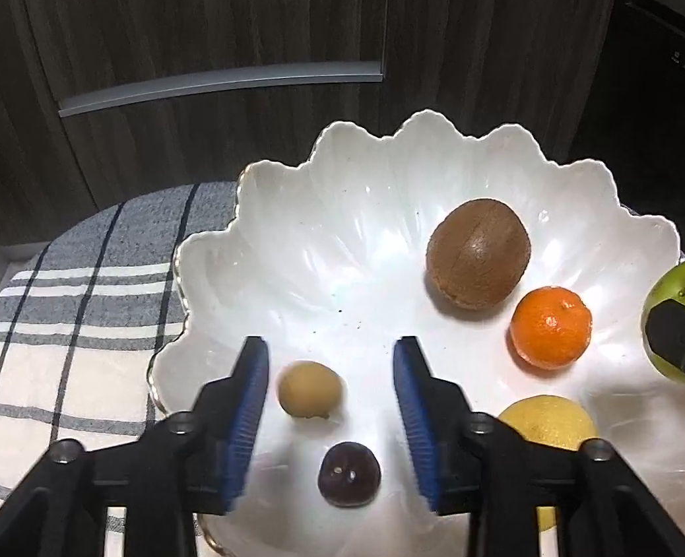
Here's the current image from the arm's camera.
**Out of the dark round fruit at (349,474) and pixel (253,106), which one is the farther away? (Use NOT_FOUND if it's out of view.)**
Pixel (253,106) is the more distant one.

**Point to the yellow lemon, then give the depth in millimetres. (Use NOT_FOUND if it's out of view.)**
(547,424), 138 mm

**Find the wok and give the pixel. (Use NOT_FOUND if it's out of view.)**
NOT_FOUND

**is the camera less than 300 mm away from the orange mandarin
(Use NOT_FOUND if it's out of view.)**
yes

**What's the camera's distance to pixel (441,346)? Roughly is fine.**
Depth: 219 mm.

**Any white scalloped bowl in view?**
yes

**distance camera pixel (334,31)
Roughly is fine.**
It's about 547 mm away.

